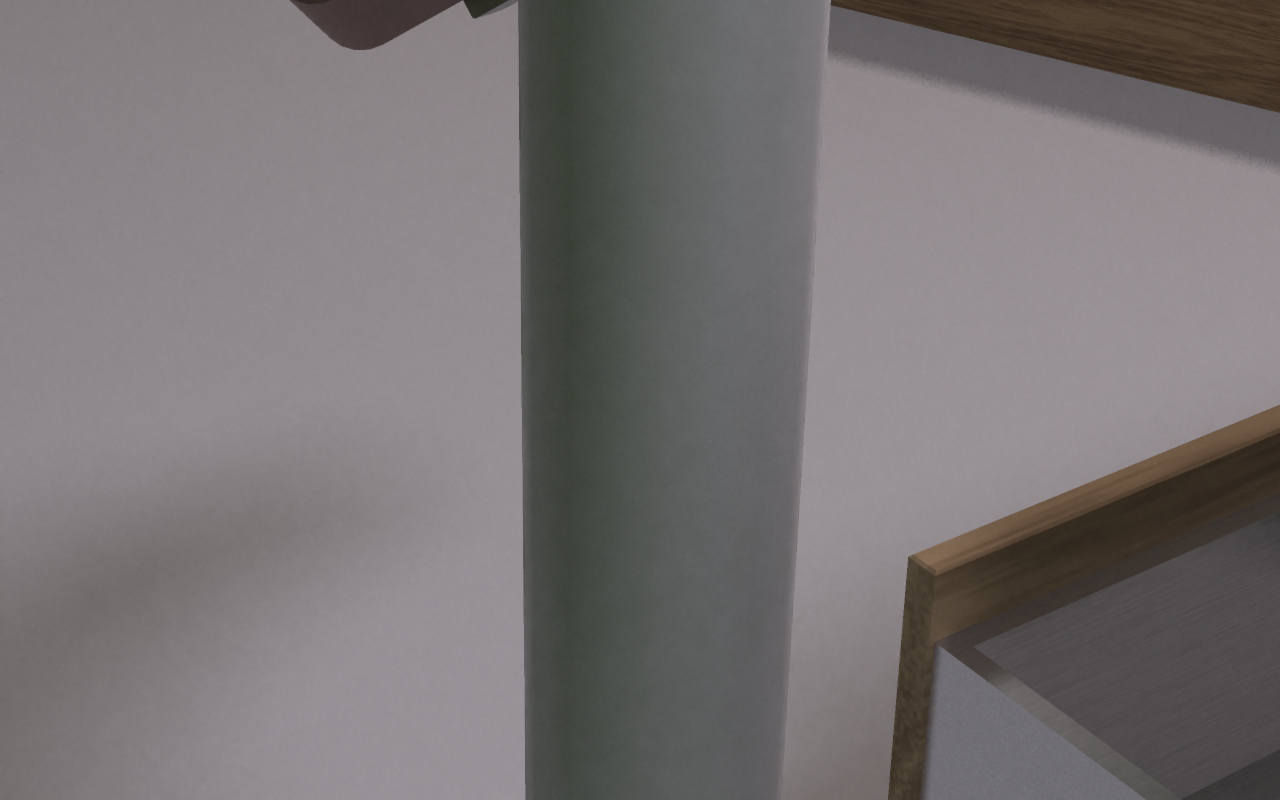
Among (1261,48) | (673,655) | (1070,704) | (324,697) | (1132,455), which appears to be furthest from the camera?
(1261,48)

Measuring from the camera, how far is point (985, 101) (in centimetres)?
138.6

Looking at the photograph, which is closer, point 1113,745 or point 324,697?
point 1113,745

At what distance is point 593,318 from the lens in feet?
1.433

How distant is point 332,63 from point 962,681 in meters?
0.791

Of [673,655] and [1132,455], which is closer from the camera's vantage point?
[673,655]

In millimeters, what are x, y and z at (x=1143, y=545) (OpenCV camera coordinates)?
(156, 45, 773)

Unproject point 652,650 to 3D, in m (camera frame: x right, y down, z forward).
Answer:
(0.002, 0.047, 0.471)

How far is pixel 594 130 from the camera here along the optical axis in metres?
0.418

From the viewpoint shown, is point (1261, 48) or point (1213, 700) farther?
point (1261, 48)

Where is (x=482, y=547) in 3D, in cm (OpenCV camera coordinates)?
(-6.3, 5.9, 99.7)

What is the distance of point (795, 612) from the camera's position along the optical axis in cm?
96.1

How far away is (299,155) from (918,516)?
44.8cm

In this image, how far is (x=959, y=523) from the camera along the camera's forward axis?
3.336ft

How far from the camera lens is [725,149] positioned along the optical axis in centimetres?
41.7

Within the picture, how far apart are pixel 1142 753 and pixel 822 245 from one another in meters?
0.468

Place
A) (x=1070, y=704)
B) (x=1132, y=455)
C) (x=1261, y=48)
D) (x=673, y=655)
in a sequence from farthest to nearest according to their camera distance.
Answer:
(x=1261, y=48) > (x=1132, y=455) > (x=1070, y=704) > (x=673, y=655)

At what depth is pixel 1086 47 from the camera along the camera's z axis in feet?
4.677

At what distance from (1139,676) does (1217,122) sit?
64.4 centimetres

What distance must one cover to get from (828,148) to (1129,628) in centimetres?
59.4

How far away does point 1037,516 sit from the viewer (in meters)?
0.744

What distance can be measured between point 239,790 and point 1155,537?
0.325 metres

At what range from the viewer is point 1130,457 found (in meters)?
1.063
